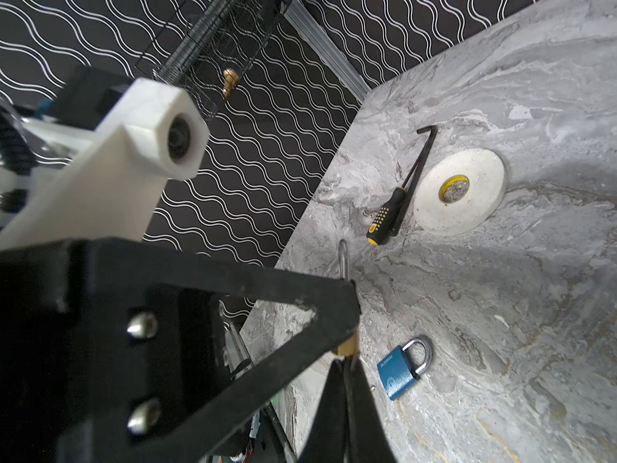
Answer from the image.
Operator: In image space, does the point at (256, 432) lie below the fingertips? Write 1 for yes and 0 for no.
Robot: 1.
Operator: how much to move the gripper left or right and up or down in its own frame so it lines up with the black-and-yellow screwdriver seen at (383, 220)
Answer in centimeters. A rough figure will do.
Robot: Right 6 cm; down 8 cm.
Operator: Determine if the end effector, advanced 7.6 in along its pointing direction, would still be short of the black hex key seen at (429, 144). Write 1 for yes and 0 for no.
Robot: 1
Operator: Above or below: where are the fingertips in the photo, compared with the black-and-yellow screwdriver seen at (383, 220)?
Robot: Below.
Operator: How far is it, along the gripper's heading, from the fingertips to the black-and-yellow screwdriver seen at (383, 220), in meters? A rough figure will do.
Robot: Approximately 0.28 m.
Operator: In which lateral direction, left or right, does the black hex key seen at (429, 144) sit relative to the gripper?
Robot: Right.
